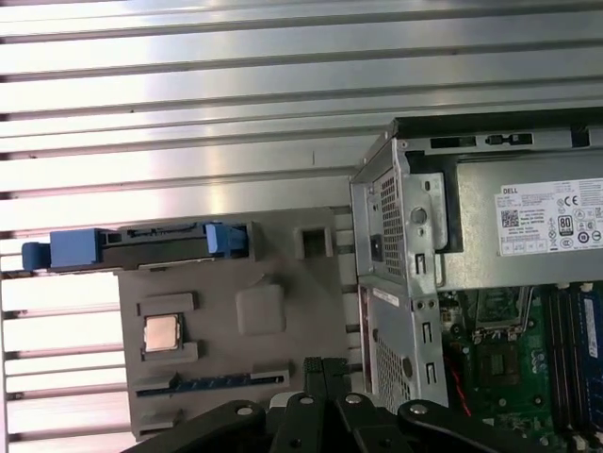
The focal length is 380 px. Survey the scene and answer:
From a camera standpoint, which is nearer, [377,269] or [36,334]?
[377,269]

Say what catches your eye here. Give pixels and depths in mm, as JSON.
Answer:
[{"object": "memory stick", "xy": [212, 381], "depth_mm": 352}, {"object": "disk", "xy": [142, 247], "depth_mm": 221}, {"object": "processor chip", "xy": [162, 333], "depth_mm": 355}]

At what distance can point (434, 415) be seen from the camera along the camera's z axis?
104 millimetres

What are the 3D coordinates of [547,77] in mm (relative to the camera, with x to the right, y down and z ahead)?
(264, -162, 393)

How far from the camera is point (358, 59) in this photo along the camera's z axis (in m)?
0.389

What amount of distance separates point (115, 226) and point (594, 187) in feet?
1.298

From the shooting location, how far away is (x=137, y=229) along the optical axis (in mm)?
223

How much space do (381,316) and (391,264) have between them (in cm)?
4.2

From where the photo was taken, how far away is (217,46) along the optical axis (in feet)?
1.264

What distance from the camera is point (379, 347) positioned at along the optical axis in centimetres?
29.2

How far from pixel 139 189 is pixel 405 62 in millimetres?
304

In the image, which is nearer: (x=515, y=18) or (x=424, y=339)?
(x=424, y=339)

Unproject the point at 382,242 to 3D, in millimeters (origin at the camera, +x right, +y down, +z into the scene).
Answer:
(71, 10, 321)

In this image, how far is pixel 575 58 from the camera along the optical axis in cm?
39.4

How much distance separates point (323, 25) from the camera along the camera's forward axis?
1.275 feet

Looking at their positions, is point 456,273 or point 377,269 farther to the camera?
point 377,269

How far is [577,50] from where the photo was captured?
395mm

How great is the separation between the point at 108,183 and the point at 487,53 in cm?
41.7
